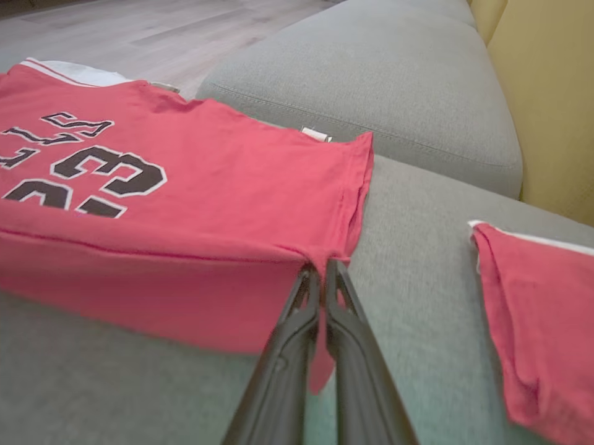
In camera coordinates, the spot at pixel (479, 325) has a depth of 16.9 centimeters.
Of the pair the spot at pixel (401, 123) and the spot at pixel (57, 105), the one farther out is the spot at pixel (401, 123).
Measured from the camera, the spot at pixel (466, 84) is 57.7 centimeters away.
The camera sees the spot at pixel (400, 259) at a depth of 20.0 centimeters.
